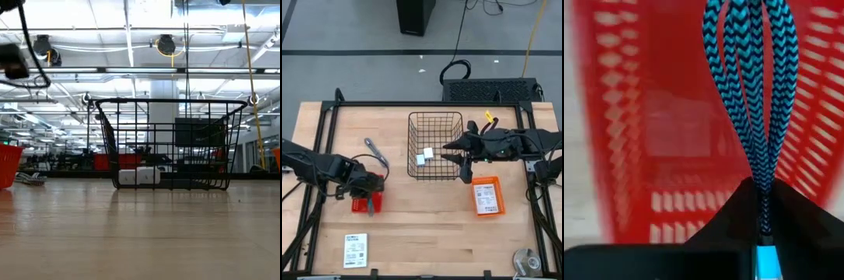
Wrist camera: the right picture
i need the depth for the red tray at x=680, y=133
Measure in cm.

15.8 cm, roughly.

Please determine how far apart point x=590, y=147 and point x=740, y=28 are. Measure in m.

My estimate is 0.120 m.

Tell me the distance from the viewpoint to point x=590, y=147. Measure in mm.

About 158 mm.

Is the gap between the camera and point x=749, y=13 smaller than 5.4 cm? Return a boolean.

false

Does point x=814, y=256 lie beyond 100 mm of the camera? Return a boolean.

false

